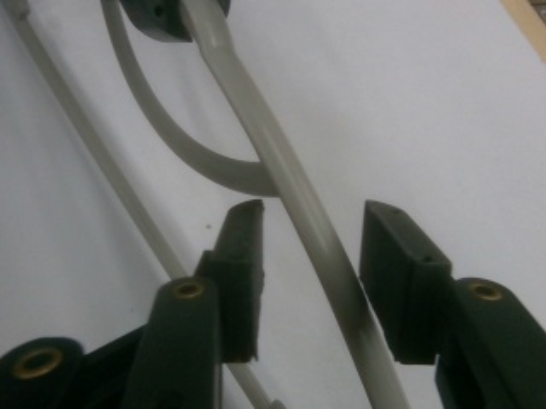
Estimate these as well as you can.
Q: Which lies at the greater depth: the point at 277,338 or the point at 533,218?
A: The point at 533,218
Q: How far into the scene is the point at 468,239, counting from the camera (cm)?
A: About 24.2 centimetres
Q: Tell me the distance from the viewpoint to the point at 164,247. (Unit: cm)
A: About 18.6 centimetres
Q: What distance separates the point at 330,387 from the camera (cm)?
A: About 18.4 centimetres
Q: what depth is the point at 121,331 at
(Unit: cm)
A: About 16.8 centimetres
